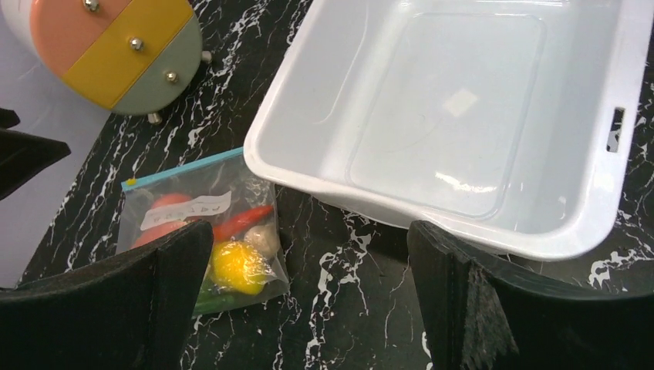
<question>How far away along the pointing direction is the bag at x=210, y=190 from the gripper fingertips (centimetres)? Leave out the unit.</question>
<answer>22.5</answer>
